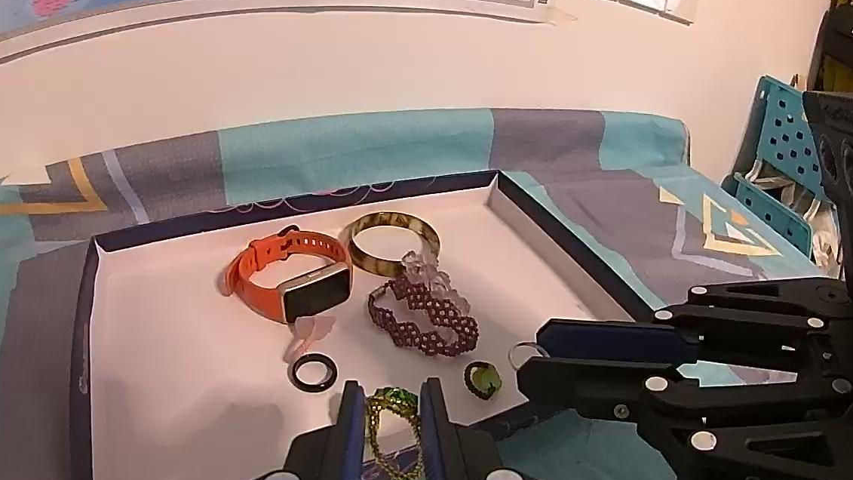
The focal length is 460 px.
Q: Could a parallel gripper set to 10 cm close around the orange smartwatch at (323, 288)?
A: Yep
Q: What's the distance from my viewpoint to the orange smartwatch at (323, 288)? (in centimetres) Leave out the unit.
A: 24.8
